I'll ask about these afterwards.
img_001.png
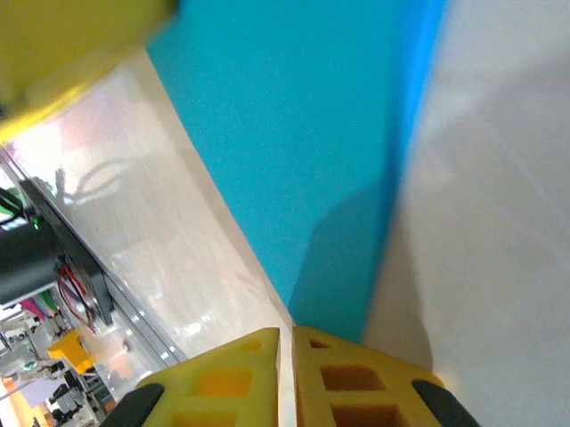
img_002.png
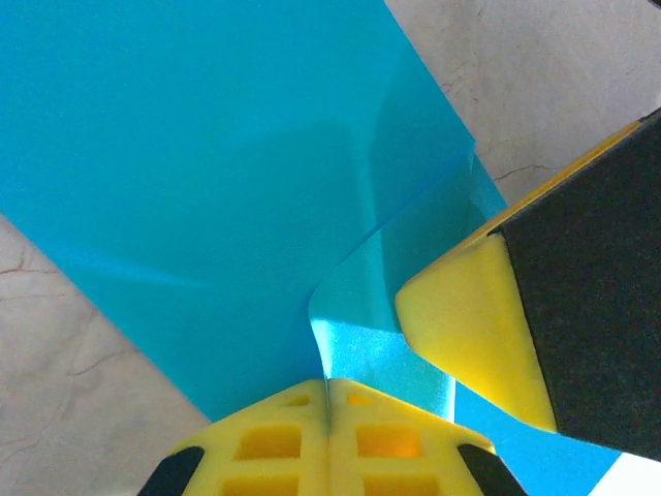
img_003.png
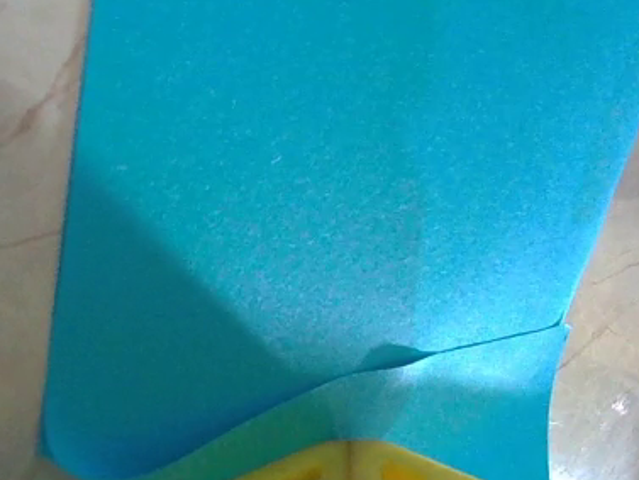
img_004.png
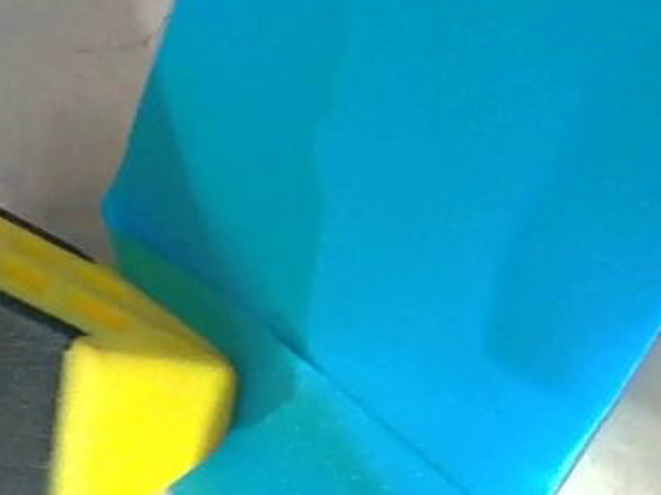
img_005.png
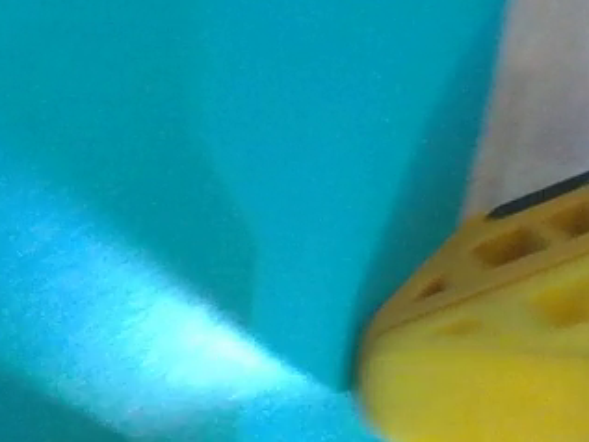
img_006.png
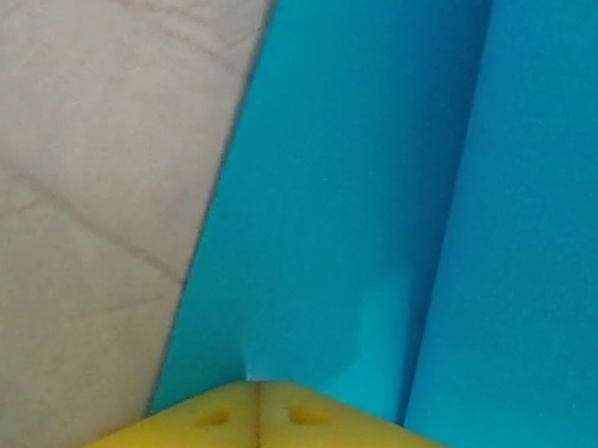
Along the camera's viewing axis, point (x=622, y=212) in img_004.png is 0.112 m out.
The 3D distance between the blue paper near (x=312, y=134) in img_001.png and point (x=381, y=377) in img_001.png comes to 0.047 m.
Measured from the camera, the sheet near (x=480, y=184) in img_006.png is 0.096 m away.
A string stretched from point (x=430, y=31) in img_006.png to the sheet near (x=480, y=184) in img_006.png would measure 0.023 m.
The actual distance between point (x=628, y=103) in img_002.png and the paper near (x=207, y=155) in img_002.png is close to 0.140 m.
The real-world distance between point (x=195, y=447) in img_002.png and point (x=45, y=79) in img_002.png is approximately 0.071 m.
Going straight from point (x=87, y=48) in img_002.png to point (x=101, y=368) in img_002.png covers 0.062 m.
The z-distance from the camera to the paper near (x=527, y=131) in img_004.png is 0.118 m.
